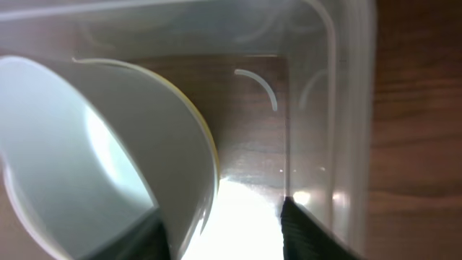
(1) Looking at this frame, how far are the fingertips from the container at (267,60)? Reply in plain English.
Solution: Straight-line range from the fingertips to the container at (267,60): 10.2 centimetres.
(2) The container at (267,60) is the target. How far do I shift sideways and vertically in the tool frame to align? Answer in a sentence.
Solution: The alignment correction needed for the container at (267,60) in gripper coordinates is 2.5 centimetres right and 4.9 centimetres up.
